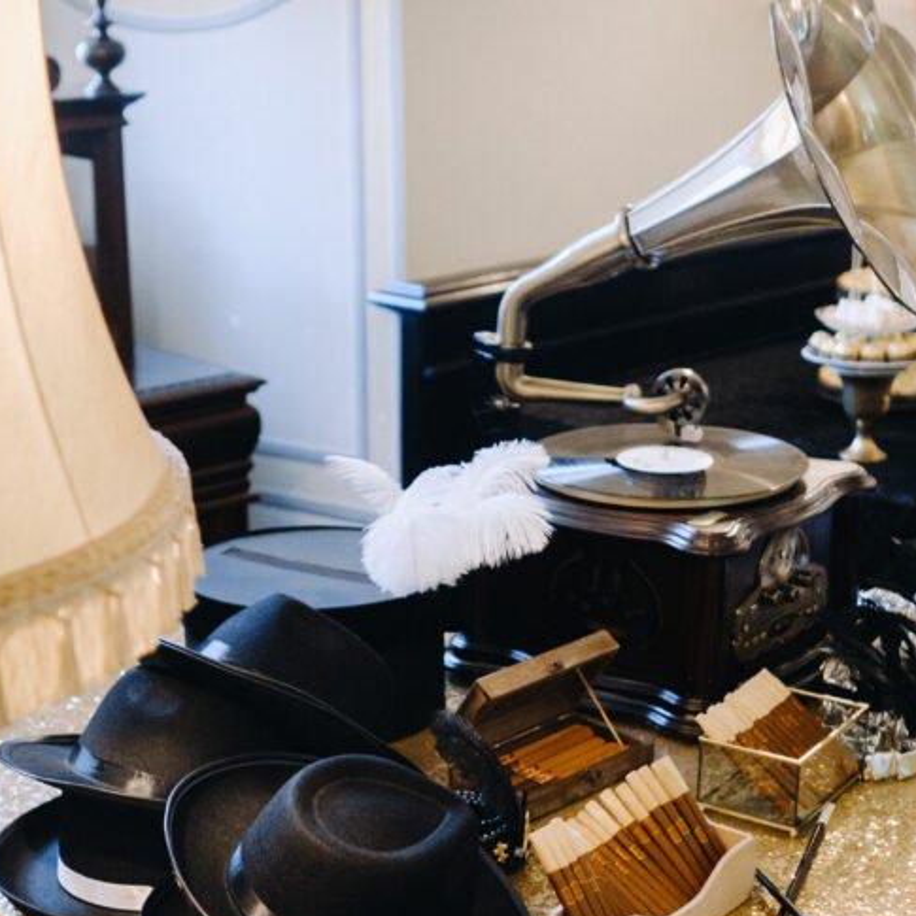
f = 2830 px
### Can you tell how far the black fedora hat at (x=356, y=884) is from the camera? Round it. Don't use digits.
Two hundred twelve centimetres

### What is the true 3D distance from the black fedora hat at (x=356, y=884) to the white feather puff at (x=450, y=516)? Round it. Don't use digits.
Fifty-six centimetres

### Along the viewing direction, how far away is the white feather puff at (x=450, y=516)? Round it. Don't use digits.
Two hundred fifty-nine centimetres

